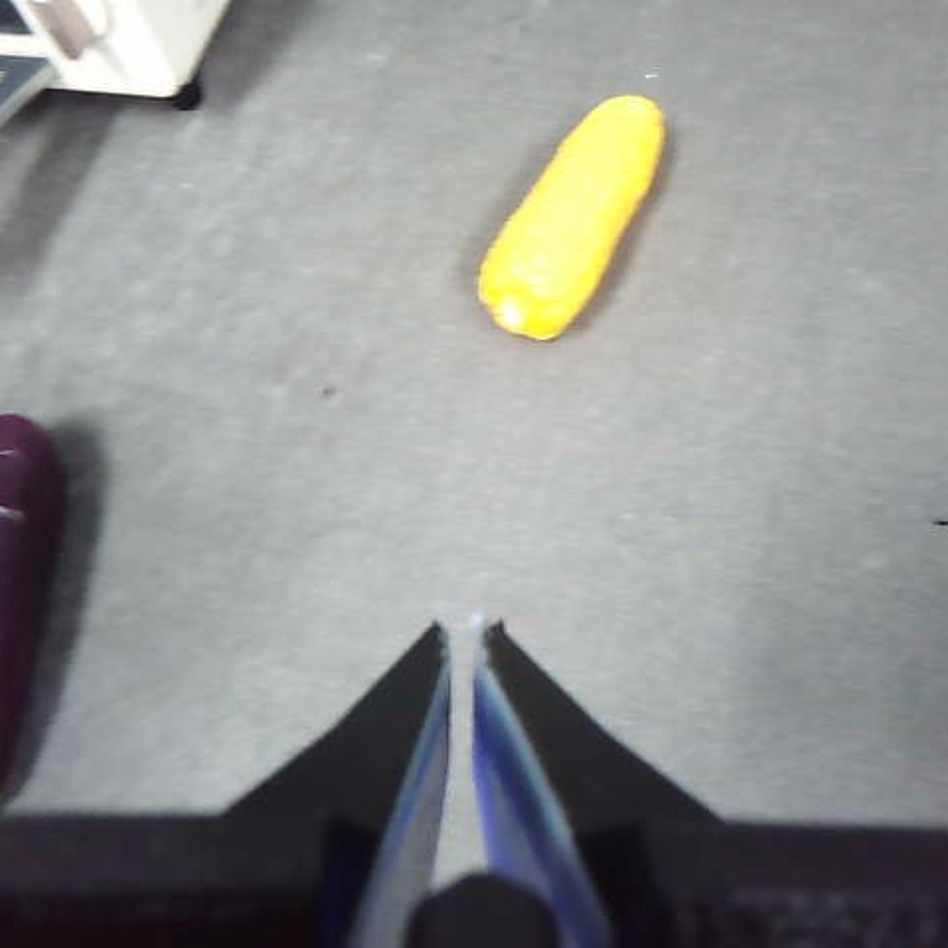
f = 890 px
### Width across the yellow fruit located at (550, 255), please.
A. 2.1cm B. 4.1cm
B

